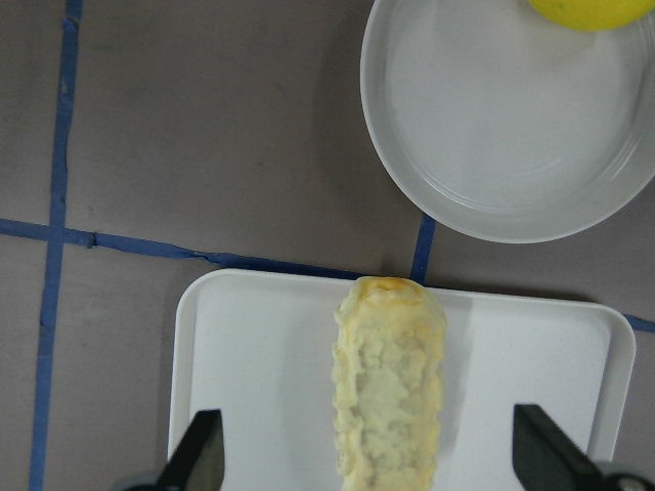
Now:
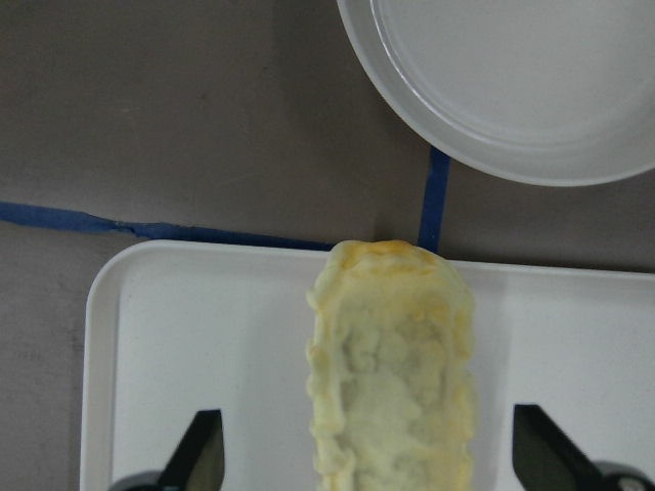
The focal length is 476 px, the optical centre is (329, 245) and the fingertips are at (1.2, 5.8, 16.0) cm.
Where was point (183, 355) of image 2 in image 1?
[241, 347]
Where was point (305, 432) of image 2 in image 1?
[326, 402]
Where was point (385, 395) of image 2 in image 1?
[385, 383]
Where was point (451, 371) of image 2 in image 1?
[429, 369]
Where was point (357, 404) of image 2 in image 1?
[366, 388]
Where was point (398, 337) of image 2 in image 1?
[395, 346]
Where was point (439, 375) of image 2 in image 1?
[421, 371]
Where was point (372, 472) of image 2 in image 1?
[374, 431]
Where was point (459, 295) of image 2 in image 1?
[437, 319]
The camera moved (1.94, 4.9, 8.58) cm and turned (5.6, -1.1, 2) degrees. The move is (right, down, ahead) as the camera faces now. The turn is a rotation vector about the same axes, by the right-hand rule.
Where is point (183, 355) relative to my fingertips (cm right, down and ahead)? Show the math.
In image 1: (241, 347)
Lens distortion: small
With the camera's turn undone = (241, 347) rotated by (-5.6, 1.1, -2) degrees = (253, 399)
Parallax in x = 253 - 183 = 70 px
Pixels from centre = 253 - 329 = -76 px
Depth = (focal length * move right - pixels from centre * move ahead) / parallax = (476 * 1.94 - (-76) * 8.58) / 70 = (923.44 - (-652.08)) / 70 = 1575.52 / 70 = 22.5 cm
Right of the camera = (x - centre x) * depth / focal length = (183 - 329) * 22.5 / 476 = -6.9 cm
Down from the camera = (y - centre y) * depth / focal length = (355 - 245) * 22.5 / 476 = 5.2 cm
Offset = (right, down, depth) - fingertips = (-6.9, 5.2, 22.5) - (1.2, 5.8, 16.0) = (-8.1, -0.6, 6.5) cm
Between the fingers? no
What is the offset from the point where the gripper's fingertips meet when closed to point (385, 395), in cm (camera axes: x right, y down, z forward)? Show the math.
In image 1: (385, 383)
Lens distortion: small
With the camera's turn undone = (385, 383) rotated by (-5.6, 1.1, -2) degrees = (402, 433)
Parallax in y = 433 - 395 = 38 px
Pixels from centre = 433 - 245 = 188 px
Depth = (focal length * move down - pixels from centre * move ahead) / parallax = (476 * 4.9 - 188 * 8.58) / 38 = (2332.4 - 1613.04) / 38 = 719.36 / 38 = 18.9 cm
Right of the camera = (x - centre x) * depth / focal length = (385 - 329) * 18.9 / 476 = 2.2 cm
Down from the camera = (y - centre y) * depth / focal length = (395 - 245) * 18.9 / 476 = 6.0 cm
Offset = (right, down, depth) - fingertips = (2.2, 6.0, 18.9) - (1.2, 5.8, 16.0) = (1.0, 0.2, 2.9) cm
Between the fingers? no
